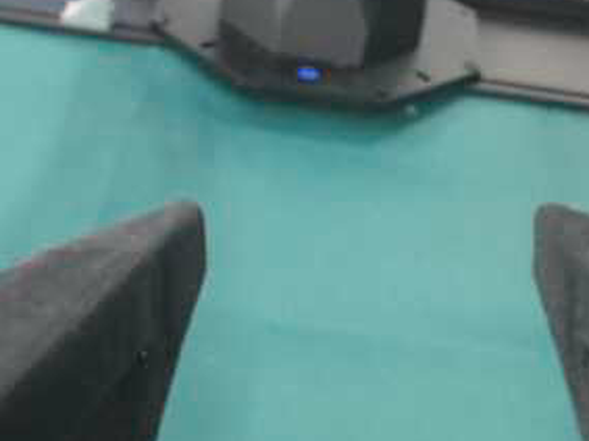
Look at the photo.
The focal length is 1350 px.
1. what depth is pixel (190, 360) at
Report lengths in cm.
59.7 centimeters.
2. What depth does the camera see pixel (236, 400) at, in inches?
22.8 inches or so.
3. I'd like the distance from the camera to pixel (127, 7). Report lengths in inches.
Roughly 35.6 inches.
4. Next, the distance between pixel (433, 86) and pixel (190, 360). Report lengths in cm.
29.8 centimeters or so.
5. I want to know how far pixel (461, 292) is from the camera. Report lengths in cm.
67.2 centimeters.
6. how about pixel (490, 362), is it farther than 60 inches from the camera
no
